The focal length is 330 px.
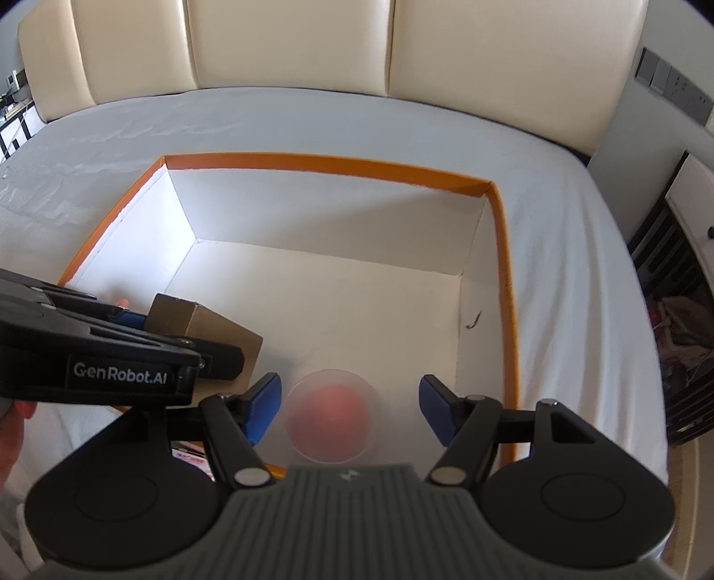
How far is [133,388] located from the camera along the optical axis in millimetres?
80

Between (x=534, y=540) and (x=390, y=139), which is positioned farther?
(x=390, y=139)

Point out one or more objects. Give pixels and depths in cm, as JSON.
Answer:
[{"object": "cream headboard", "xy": [289, 45], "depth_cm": 48.1}, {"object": "carton", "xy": [330, 163], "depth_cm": 22.6}]

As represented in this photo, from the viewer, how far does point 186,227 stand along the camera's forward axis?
0.303 meters

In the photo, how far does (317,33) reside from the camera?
1.488 feet

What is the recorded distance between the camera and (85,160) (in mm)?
458

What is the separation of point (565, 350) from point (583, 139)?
0.480m

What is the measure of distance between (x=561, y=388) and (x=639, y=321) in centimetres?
16.6

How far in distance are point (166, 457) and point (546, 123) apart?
679 millimetres

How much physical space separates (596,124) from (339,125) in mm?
476

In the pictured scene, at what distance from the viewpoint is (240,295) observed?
28.4cm

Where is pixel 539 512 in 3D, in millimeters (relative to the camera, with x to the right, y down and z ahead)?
(32, 37, 43)

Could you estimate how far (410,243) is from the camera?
10.84 inches

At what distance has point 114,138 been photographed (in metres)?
0.497

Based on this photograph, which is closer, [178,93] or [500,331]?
[500,331]

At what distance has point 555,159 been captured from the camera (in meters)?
0.457

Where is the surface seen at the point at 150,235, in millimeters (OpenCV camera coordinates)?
(-182, -61, 253)

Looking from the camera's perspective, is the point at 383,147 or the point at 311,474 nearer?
the point at 311,474
